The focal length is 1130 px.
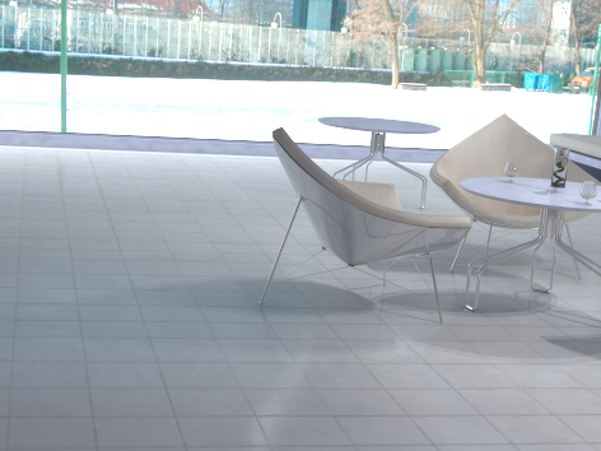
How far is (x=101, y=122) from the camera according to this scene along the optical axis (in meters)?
11.0

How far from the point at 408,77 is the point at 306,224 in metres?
5.22

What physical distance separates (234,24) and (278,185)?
342 centimetres

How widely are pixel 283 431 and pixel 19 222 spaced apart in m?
3.24

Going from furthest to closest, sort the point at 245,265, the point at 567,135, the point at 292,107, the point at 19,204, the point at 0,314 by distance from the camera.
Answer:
the point at 292,107 → the point at 567,135 → the point at 19,204 → the point at 245,265 → the point at 0,314

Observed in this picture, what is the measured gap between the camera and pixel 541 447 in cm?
342

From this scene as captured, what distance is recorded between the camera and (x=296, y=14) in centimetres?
1125

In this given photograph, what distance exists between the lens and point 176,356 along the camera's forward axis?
403 centimetres

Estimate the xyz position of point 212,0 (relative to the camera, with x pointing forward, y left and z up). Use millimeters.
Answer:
(11036, 861, 2172)

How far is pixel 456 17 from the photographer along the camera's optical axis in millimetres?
11622

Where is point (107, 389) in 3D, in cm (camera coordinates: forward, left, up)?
(362, 63, -53)

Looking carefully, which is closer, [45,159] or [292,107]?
[45,159]

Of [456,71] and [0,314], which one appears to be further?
[456,71]

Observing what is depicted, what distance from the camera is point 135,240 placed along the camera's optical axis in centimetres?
595

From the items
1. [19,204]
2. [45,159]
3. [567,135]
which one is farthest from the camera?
[567,135]

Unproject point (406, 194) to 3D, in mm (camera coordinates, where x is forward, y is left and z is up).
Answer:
(8211, -765, 222)

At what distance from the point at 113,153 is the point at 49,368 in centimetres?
561

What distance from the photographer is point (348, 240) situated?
4.64 m

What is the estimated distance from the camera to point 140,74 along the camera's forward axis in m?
11.0

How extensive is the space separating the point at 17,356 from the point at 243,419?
935 mm

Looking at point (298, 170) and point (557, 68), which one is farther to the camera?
point (557, 68)

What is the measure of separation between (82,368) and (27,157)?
5153 mm

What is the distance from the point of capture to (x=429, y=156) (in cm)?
1011
